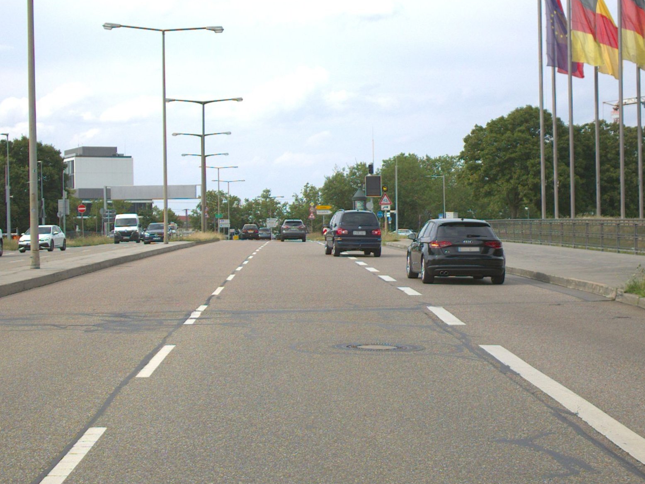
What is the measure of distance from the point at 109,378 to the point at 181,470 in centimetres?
457

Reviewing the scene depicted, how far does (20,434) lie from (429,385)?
4113mm

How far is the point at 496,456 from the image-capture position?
8986 mm

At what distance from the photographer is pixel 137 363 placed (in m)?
14.0

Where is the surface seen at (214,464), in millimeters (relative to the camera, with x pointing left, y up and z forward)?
(654, -1331, 8563)

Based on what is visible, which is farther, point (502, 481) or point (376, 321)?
point (376, 321)

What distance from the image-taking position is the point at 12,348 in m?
15.3

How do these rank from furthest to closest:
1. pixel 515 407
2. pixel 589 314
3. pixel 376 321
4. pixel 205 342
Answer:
pixel 589 314, pixel 376 321, pixel 205 342, pixel 515 407

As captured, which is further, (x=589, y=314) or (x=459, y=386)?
(x=589, y=314)

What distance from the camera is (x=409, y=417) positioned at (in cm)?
1048

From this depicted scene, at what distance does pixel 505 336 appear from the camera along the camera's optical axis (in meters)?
17.3

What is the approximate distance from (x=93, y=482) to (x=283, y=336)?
8933mm

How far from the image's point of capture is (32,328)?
58.2ft

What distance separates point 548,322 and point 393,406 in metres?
8.79

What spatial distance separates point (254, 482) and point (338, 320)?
11.5 m

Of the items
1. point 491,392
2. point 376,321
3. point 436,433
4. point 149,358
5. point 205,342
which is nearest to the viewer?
point 436,433

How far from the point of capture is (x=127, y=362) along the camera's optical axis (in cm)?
1398

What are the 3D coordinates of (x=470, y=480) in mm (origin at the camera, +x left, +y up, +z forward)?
(-857, -1373, 8249)

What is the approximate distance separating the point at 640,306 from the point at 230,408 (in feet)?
43.1

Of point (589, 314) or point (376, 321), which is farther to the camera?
point (589, 314)

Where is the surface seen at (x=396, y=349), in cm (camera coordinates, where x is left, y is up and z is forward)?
(-81, -118, 1562)

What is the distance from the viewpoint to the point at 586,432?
32.0 ft

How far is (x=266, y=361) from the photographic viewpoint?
1423 centimetres
